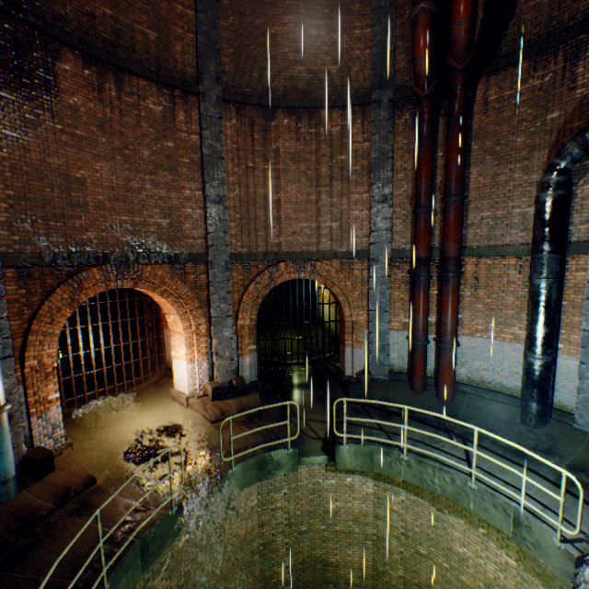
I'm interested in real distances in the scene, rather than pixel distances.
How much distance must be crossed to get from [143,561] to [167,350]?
7.37 meters

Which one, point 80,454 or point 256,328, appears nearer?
point 80,454

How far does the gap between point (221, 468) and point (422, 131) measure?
1055 centimetres

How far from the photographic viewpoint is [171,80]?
8375 mm

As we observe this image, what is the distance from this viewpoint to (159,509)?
5.63 m

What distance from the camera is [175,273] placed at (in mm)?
8977

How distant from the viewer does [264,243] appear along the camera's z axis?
10141mm

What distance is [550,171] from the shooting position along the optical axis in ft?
22.6

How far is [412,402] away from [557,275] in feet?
16.8

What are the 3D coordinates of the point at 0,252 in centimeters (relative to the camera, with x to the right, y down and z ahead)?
(-574, -82, 575)

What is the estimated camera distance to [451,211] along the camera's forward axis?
27.5ft

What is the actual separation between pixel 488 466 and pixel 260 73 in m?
12.5

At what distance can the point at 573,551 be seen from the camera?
475 cm

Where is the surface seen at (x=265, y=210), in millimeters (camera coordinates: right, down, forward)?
(-987, -2866, 10023)

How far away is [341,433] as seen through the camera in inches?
318

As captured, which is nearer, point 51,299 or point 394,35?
point 51,299

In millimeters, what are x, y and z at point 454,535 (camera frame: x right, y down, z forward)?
(3721, 5609, 6863)

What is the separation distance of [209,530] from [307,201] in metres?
9.65

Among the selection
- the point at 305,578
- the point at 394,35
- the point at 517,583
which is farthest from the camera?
the point at 394,35

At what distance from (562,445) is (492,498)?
2.67 m

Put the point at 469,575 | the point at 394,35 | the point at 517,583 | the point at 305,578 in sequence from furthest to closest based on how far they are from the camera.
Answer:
the point at 394,35, the point at 305,578, the point at 469,575, the point at 517,583

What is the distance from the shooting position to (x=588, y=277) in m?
6.82

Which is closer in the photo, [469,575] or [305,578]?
[469,575]
